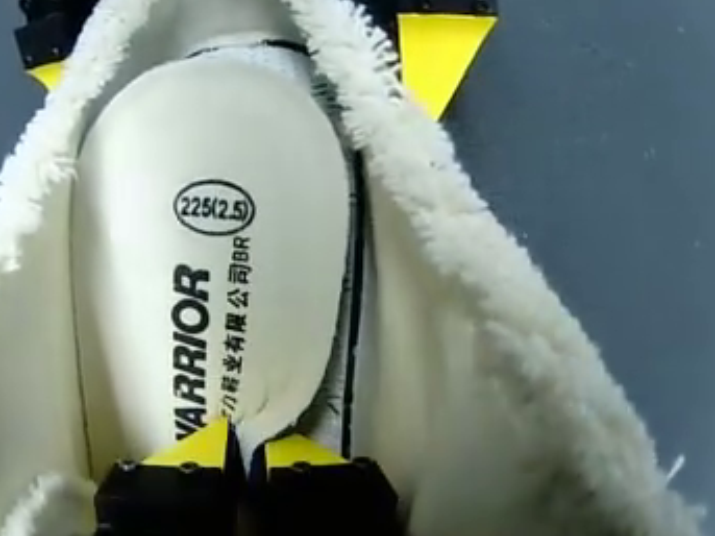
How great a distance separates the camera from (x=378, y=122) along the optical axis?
2.57 inches

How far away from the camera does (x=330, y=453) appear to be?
0.087 meters

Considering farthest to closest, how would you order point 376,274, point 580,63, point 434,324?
point 580,63
point 376,274
point 434,324

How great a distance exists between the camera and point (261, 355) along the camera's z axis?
0.094 m

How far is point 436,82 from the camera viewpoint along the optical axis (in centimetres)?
8.5

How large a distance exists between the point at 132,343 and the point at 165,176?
0.126ft

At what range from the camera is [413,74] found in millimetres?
83

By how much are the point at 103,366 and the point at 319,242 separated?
57 mm

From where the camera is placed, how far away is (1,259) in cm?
5.3

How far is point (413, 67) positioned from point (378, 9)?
0.164ft

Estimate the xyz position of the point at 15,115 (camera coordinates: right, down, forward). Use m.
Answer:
(-0.120, -0.057, 0.117)

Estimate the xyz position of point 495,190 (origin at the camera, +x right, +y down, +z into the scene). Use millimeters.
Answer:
(38, -20, 116)

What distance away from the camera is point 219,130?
0.087 metres

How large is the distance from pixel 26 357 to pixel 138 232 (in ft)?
0.120

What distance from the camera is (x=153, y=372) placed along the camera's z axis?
9.1 centimetres

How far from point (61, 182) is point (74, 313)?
0.099ft

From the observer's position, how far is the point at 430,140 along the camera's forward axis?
64 millimetres

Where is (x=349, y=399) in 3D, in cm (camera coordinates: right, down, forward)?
(-0.1, 3.0, 9.8)

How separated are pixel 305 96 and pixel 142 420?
0.274 feet

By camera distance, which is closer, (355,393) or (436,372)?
(436,372)

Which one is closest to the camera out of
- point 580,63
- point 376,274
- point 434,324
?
point 434,324

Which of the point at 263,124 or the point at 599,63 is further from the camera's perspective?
the point at 599,63

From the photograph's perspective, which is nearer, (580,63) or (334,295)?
(334,295)
